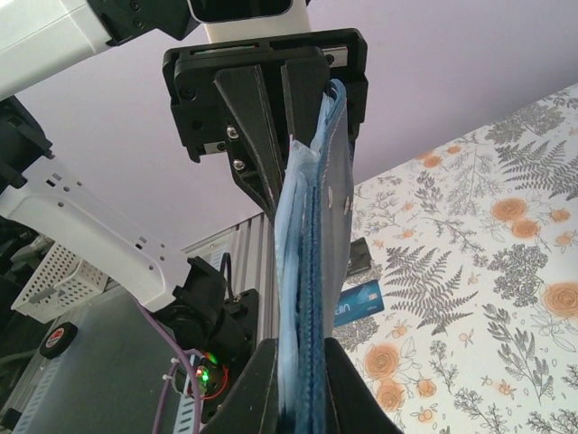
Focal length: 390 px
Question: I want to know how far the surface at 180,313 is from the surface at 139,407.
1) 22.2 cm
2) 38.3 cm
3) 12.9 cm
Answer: 1

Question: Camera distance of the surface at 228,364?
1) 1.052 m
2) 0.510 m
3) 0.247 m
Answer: 2

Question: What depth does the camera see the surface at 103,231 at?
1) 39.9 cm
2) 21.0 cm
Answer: 1

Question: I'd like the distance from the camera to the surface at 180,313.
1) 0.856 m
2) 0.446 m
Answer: 2

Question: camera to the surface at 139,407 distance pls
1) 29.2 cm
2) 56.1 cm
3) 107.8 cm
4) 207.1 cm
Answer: 2

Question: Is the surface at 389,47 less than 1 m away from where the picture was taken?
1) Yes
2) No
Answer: 1

